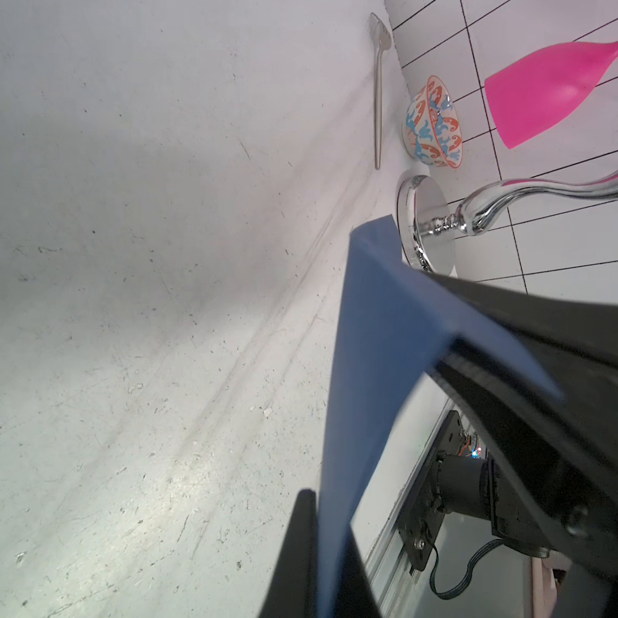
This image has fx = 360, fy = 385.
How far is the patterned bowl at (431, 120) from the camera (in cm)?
47.3
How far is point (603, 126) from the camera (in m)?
0.487
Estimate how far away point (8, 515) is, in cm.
16.6
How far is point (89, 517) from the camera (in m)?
0.189
